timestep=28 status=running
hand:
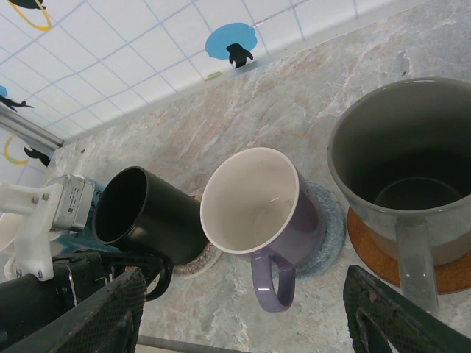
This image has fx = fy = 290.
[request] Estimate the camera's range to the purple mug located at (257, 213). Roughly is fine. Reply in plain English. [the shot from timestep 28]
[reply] Around 30 centimeters.
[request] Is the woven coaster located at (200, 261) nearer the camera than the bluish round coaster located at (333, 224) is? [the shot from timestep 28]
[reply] No
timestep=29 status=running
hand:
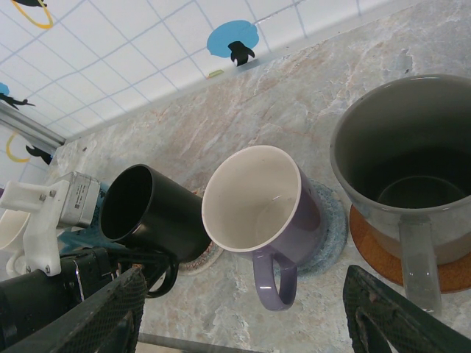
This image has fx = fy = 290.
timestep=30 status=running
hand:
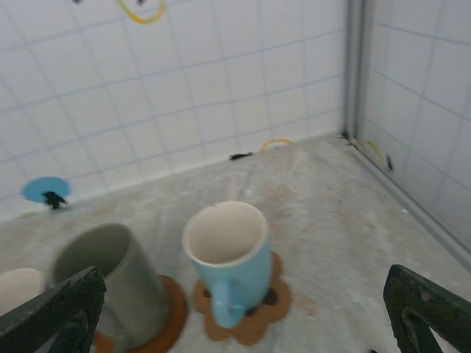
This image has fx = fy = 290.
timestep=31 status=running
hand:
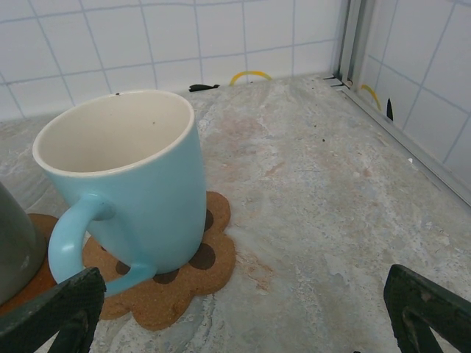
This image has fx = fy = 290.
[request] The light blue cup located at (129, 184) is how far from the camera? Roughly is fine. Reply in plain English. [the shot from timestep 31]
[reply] About 13 centimeters from the camera.
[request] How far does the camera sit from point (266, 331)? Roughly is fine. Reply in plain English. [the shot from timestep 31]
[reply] Roughly 17 centimeters from the viewpoint.
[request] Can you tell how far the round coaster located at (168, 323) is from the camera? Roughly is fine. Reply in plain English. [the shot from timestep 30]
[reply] The round coaster located at (168, 323) sits about 32 centimeters away.
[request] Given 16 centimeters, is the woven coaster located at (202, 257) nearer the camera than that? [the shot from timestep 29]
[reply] No
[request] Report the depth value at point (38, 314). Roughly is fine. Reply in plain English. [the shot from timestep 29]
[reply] 19 centimeters from the camera.
